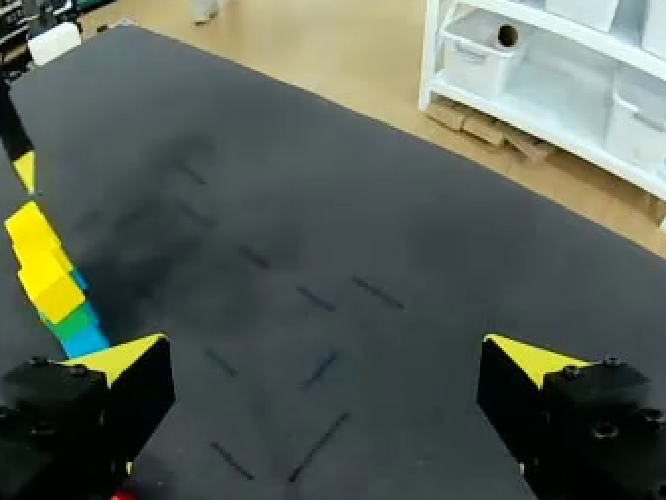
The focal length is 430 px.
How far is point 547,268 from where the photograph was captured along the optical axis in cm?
32.8

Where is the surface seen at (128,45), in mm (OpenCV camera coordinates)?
(-369, -352, 636)

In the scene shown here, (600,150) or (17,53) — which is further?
(17,53)

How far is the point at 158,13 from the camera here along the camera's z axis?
255.4 cm

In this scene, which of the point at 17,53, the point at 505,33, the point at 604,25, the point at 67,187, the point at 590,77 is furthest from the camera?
the point at 17,53

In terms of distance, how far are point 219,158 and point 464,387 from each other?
321 mm

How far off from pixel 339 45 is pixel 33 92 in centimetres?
180.3

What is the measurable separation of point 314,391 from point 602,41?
1279mm

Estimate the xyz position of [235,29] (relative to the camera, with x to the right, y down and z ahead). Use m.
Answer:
(-0.590, -1.295, 2.259)

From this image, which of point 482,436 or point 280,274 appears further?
point 280,274

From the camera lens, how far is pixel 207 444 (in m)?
0.26

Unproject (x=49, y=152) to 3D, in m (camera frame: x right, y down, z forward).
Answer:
(-0.365, -0.112, 0.453)

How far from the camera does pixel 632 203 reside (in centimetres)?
129.9

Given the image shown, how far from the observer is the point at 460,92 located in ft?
4.90

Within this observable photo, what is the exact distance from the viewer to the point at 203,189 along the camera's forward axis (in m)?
0.40

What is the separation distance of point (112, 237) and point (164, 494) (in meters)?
0.24

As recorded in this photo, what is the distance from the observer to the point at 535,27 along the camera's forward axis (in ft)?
4.79

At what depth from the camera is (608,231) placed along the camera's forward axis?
13.62 inches

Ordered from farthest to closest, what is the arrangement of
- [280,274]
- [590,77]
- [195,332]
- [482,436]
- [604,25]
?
1. [590,77]
2. [604,25]
3. [280,274]
4. [195,332]
5. [482,436]

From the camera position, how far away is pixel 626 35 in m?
0.97

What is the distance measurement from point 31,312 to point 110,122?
0.926 ft

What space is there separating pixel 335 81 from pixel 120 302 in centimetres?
174.0

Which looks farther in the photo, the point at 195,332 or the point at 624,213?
the point at 624,213
